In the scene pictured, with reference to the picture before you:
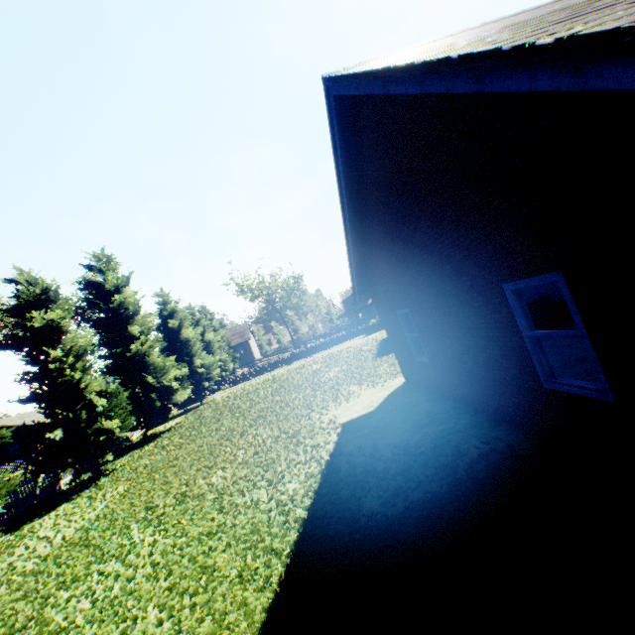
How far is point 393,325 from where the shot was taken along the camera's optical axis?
34.3 feet

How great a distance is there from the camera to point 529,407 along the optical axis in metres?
5.12

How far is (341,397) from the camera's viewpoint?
1234 centimetres

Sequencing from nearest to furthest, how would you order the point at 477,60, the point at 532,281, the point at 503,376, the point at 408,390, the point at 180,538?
the point at 477,60, the point at 532,281, the point at 503,376, the point at 180,538, the point at 408,390

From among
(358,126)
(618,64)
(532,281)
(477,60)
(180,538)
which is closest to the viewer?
(618,64)

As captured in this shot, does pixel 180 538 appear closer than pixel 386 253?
Yes

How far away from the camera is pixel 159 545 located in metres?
6.19

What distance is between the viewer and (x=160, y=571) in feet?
17.1

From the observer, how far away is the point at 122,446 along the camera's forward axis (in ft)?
71.6

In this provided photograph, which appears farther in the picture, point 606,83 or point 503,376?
point 503,376

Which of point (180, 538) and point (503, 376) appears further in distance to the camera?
point (180, 538)

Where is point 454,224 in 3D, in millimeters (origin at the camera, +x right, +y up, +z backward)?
(2254, 1521, -5207)

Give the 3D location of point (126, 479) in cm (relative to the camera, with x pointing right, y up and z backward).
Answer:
(-758, -643, -1259)

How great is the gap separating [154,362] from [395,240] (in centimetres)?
2094

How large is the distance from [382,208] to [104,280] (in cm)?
2208

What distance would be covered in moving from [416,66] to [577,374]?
6797 mm

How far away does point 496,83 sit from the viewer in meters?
2.92

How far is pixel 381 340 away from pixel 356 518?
2130 centimetres

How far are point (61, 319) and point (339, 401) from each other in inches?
558

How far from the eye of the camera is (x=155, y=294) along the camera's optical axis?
31859 mm

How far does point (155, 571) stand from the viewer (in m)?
5.41

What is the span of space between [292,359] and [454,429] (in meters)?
30.6

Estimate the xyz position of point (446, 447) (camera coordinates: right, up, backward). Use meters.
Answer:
(2.34, -2.36, -5.74)
